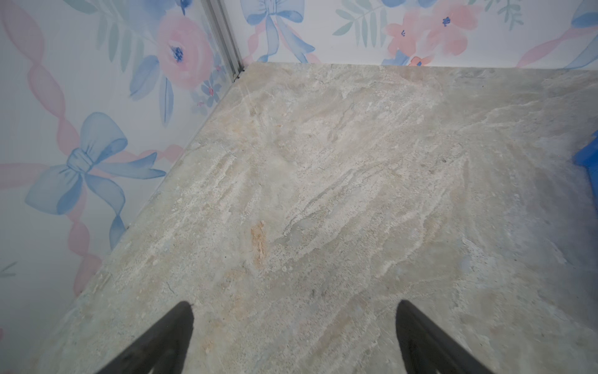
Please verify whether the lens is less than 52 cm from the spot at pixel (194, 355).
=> yes
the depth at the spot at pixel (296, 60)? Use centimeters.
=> approximately 50.8 cm
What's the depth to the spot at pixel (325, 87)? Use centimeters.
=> approximately 42.0 cm
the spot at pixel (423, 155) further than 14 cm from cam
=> yes
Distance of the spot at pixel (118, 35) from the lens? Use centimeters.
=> approximately 30.8 cm
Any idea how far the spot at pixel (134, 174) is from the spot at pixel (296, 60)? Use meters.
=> approximately 0.413 m
